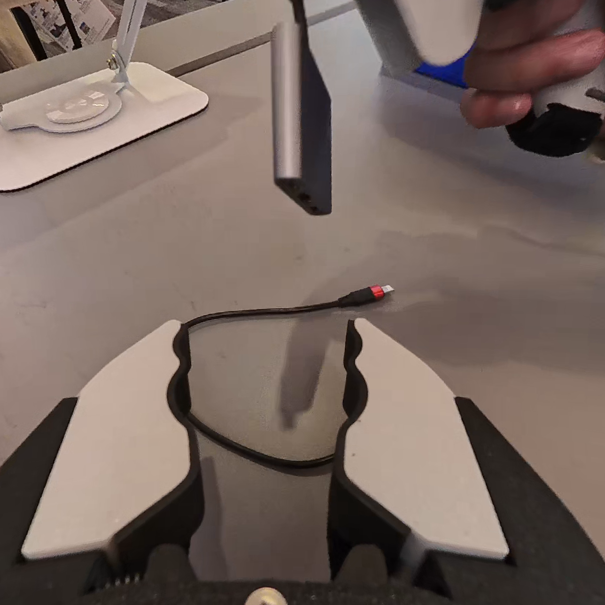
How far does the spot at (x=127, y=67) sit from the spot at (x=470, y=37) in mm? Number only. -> 386
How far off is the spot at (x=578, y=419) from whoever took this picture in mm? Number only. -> 186
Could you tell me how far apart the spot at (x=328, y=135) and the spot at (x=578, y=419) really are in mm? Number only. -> 174
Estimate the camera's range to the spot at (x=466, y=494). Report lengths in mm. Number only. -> 67
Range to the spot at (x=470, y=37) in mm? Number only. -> 167
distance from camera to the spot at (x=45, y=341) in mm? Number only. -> 210
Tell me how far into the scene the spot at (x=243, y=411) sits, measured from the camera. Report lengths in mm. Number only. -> 183
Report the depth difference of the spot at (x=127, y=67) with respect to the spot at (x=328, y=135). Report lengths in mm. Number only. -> 252
